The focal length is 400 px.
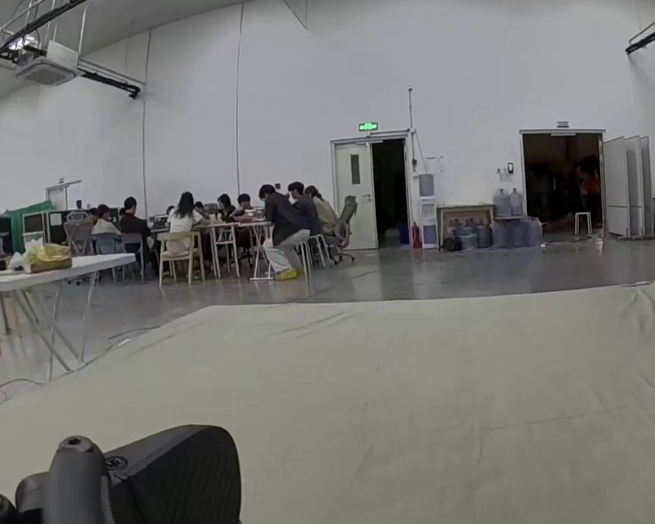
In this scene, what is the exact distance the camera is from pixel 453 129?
6578 millimetres

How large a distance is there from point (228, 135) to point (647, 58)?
858.1 cm

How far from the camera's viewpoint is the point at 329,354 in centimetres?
98.0

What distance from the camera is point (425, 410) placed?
649mm

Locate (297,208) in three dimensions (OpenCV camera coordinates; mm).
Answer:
(-402, -683, 5183)

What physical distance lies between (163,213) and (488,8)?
25.460 feet

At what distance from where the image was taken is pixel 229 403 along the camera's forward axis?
77.4cm

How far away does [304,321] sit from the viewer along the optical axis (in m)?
1.31

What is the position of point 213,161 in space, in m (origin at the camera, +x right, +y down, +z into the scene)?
(-2.380, -1.943, 7.859)

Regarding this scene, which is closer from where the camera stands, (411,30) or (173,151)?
(411,30)

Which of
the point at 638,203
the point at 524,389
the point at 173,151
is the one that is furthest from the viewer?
the point at 173,151

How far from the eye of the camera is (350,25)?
22.154 feet

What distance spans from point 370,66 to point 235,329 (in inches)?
265.73

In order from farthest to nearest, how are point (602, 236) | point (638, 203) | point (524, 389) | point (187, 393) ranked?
1. point (602, 236)
2. point (638, 203)
3. point (187, 393)
4. point (524, 389)

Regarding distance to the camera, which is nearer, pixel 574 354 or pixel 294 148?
pixel 574 354

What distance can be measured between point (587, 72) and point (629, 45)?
3.918ft

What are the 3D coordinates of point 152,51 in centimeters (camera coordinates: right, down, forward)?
(-432.8, -451.2, 793.6)

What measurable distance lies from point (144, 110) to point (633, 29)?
1052.5 cm

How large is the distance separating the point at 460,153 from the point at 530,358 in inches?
256.43

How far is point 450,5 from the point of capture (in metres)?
6.18

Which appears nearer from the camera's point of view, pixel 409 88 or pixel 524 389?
pixel 524 389

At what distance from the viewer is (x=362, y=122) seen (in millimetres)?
6993

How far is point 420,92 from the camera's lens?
6.63 m
